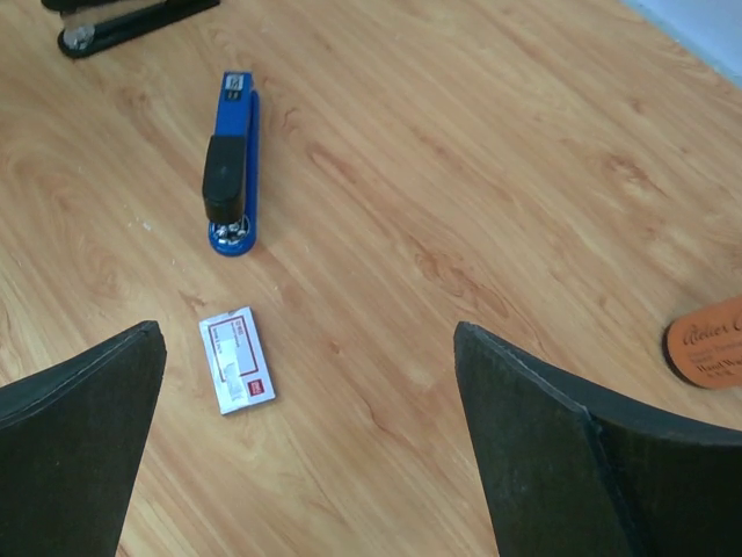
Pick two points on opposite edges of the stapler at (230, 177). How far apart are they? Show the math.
Physical span: about 14.9 cm
Opposite edges: (229, 255), (232, 72)
Span in pixels = sqrt((232 - 229)^2 + (255 - 72)^2) = 183 px
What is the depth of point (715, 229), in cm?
40.5
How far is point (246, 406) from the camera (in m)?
0.34
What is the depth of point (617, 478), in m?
0.07
